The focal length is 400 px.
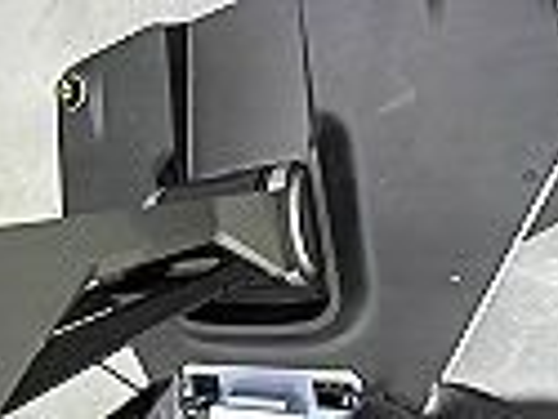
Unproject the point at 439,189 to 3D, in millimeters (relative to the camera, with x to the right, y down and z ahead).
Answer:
(149, -19, 386)

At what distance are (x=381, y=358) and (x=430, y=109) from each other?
0.246 m

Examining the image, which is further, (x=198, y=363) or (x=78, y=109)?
(x=78, y=109)

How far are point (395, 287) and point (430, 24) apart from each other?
0.256 metres

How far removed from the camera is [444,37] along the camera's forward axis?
0.391 m

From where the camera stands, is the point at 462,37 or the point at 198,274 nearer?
the point at 198,274

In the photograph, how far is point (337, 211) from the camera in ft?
1.363

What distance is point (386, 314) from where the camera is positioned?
398 mm

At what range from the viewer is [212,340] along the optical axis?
0.486m

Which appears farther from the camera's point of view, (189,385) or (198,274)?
(189,385)

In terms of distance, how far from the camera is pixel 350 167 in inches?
16.28

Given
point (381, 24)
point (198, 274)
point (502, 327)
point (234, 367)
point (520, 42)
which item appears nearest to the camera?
point (198, 274)

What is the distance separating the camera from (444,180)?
38.5 centimetres

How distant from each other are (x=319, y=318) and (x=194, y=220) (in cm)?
17.4

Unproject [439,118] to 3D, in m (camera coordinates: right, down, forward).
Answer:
(0.150, -0.086, 0.389)

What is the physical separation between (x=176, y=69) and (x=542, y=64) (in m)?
0.421

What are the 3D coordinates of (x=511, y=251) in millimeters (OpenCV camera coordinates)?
(201, 37, 364)

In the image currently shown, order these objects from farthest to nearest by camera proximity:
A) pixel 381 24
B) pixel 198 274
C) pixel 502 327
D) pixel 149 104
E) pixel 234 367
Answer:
1. pixel 502 327
2. pixel 149 104
3. pixel 234 367
4. pixel 381 24
5. pixel 198 274

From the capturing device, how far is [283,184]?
0.375 metres

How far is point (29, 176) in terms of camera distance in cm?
103.8

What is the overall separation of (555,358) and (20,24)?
133.8 centimetres

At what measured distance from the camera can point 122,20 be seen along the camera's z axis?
881mm

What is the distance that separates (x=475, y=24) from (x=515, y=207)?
0.562 feet
